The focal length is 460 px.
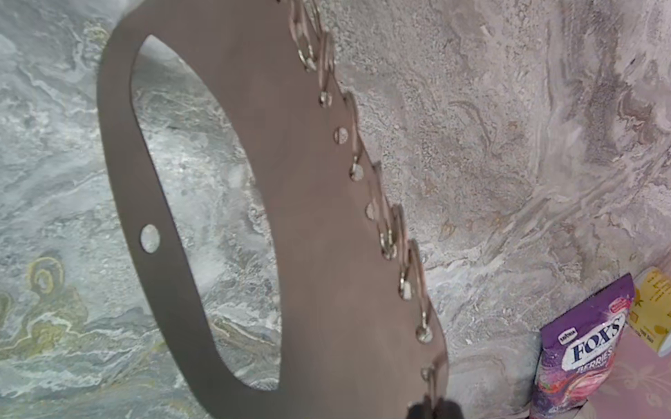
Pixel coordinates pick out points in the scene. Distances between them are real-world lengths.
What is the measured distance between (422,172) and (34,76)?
165 mm

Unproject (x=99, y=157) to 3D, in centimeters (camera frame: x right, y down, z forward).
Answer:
(-7.9, -1.8, 18.3)

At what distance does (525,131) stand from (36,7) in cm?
23.3

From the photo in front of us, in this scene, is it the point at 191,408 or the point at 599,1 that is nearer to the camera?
the point at 599,1

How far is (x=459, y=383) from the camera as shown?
0.424m

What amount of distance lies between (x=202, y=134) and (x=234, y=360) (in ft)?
0.429

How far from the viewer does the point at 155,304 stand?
0.746ft

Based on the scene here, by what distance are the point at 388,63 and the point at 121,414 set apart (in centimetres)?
20.3

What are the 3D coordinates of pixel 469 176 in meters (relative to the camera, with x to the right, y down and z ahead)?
(0.081, -0.019, 0.270)

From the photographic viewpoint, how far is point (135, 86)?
173mm

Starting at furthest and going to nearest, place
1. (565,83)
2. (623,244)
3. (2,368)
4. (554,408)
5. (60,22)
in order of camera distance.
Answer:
1. (554,408)
2. (623,244)
3. (565,83)
4. (2,368)
5. (60,22)

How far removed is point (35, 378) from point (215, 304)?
0.228ft

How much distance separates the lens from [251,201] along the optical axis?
219mm

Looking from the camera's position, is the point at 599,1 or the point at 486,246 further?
the point at 486,246

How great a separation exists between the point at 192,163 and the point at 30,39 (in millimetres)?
62

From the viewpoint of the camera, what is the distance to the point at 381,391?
4.63 inches

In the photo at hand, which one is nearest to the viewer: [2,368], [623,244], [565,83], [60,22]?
[60,22]

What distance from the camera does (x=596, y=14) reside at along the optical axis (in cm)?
23.7

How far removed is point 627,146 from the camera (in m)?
0.331

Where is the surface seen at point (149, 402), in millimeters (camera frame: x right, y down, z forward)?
(-87, 87, 266)

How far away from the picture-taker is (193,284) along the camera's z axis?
0.229 m

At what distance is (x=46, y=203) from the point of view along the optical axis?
7.34 inches

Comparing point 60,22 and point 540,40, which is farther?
point 540,40
